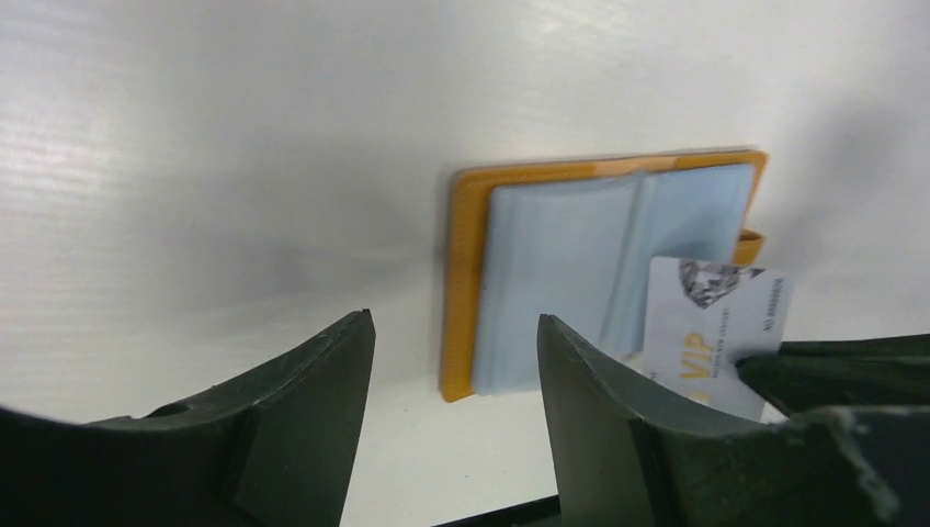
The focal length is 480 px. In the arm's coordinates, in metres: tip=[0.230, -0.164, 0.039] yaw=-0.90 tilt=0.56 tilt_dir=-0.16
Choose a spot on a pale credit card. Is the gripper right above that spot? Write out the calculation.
Pale credit card: at (718, 302)
Spot straight below the gripper: (422, 273)
Gap right in the picture ≈ 0.122 m
Gap up in the picture ≈ -0.027 m
Picture right, in the arm's axes = (cos(yaw), sin(yaw)) = (cos(-0.90), sin(-0.90)) = (0.622, -0.783)
Picture up, in the arm's axes = (-sin(yaw), cos(yaw)) = (0.783, 0.622)
Move = gap right × picture right + gap up × picture up = 0.122 × (0.622, -0.783) + (-0.027) × (0.783, 0.622) = (0.055, -0.112) m
New position = tip + move = (0.230, -0.164) + (0.055, -0.112) = (0.285, -0.276) m
Length of the move = √(0.055² + (-0.112)²) = 0.125 m
Lined up (within 0.02 m)? 0.125 ≥ 0.02, so no
